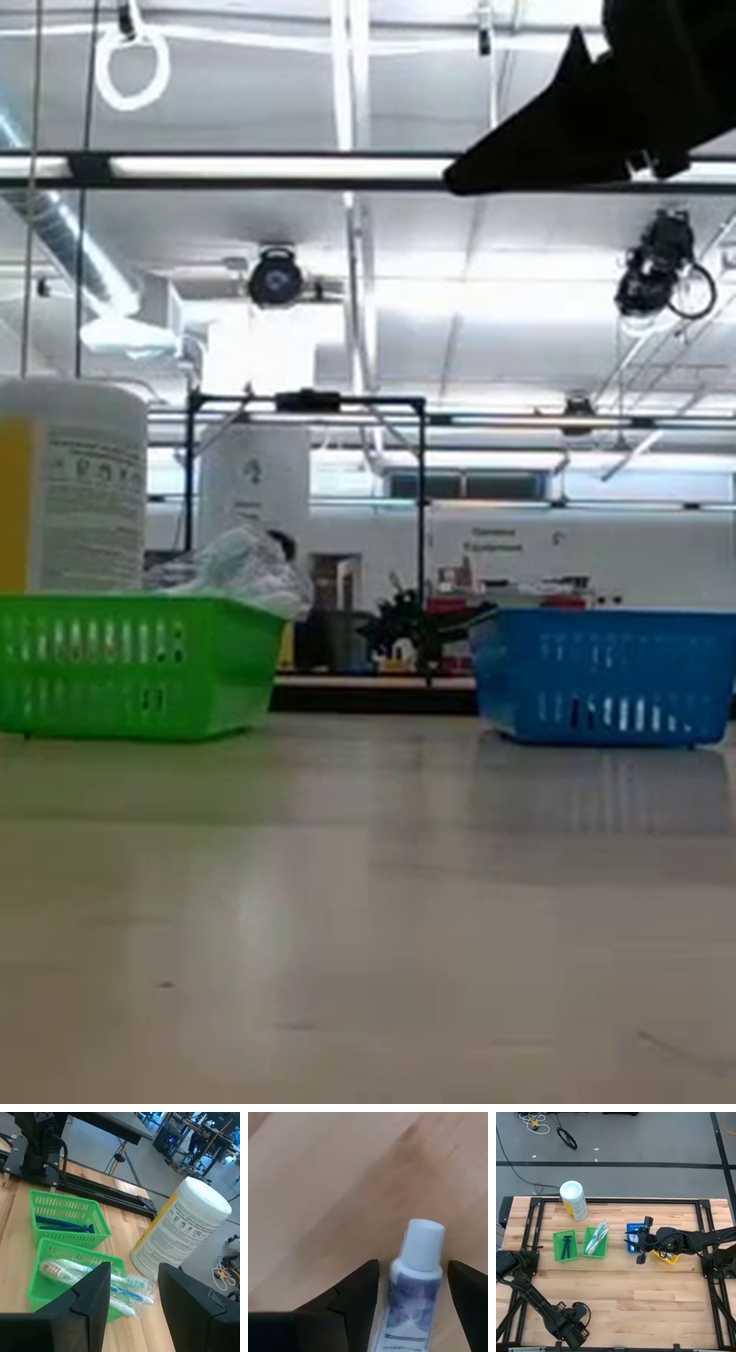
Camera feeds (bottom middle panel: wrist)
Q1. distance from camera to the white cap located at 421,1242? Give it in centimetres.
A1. Estimated at 10.0 cm.

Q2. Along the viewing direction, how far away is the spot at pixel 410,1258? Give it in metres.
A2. 0.099 m.

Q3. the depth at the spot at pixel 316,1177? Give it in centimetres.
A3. Maybe 10.4 cm.

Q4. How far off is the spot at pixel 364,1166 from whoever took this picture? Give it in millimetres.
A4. The spot at pixel 364,1166 sits about 101 mm away.

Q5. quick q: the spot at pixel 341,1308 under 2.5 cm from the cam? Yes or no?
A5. No.

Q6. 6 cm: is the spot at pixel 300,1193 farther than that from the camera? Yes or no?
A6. Yes.

